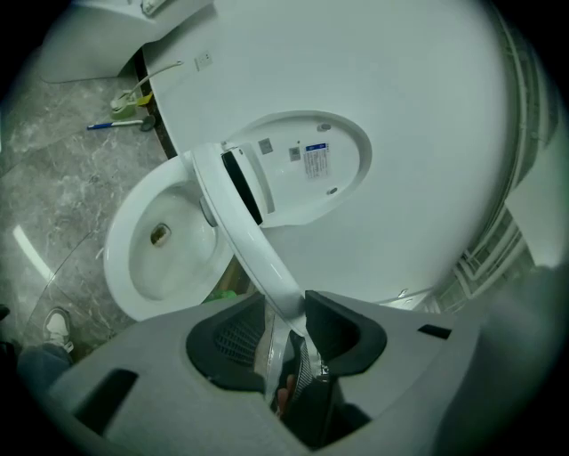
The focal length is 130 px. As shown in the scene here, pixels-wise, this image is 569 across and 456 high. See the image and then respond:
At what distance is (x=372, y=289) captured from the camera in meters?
1.222

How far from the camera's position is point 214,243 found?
43.9cm

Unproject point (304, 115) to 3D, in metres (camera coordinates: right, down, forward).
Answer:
(0.066, -0.357, 0.360)

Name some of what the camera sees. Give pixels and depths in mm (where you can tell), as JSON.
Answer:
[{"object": "seat", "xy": [239, 232]}, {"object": "upright lid", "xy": [302, 169], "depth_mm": 493}, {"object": "bowl", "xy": [160, 240], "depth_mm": 420}]

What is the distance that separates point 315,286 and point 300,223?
901mm

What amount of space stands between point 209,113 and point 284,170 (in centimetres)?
43.0

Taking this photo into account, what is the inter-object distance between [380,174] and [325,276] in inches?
34.65

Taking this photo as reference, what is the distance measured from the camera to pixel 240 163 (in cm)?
41.0

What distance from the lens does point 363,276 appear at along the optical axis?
3.506 ft

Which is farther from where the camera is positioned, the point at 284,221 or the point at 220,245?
the point at 284,221

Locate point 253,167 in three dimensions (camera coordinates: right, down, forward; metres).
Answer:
(-0.111, -0.214, 0.465)

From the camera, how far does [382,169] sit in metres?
0.512

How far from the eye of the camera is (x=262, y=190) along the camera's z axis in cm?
52.2

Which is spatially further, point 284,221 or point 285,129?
point 284,221

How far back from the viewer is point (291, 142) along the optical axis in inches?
16.75

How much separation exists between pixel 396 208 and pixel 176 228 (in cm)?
108.7

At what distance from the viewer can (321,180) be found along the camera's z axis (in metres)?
0.528

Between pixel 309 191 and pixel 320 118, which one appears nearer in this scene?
pixel 320 118
